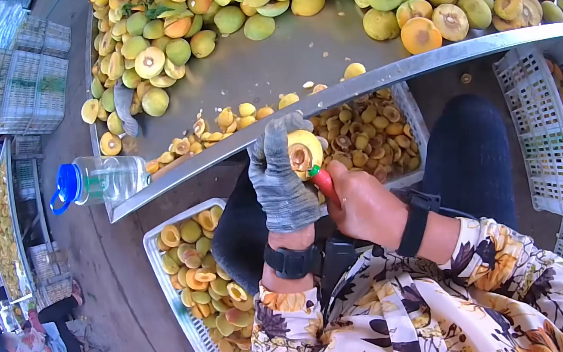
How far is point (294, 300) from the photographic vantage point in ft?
0.936

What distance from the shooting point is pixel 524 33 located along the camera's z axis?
0.247 meters

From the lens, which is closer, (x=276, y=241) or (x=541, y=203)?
(x=276, y=241)

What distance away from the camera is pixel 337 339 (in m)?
0.236

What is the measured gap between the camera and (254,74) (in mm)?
450

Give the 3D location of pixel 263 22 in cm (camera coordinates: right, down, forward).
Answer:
(-3.7, -27.9, 42.4)

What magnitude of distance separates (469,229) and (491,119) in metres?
0.211

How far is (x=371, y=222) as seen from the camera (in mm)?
256

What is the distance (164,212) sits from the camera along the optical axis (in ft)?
3.399

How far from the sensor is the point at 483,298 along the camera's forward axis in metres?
0.198

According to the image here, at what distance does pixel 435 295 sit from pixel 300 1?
477 millimetres

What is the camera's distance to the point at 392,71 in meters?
0.319

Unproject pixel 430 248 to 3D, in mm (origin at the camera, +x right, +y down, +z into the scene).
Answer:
(149, 70, 228)

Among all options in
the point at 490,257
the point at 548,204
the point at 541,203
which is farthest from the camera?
the point at 541,203

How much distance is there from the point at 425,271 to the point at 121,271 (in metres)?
1.401

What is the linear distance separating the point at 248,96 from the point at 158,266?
22.88 inches

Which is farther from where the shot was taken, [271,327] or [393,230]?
[271,327]

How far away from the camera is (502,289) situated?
0.186 m

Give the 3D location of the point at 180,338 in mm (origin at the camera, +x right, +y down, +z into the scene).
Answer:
(-507, 765, 1042)

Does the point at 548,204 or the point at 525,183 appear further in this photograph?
the point at 525,183

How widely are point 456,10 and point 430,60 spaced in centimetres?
12.0

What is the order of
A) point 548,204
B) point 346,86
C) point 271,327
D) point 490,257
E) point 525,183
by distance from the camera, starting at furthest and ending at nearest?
point 525,183, point 548,204, point 346,86, point 271,327, point 490,257

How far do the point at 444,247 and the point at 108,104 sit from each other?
27.35 inches
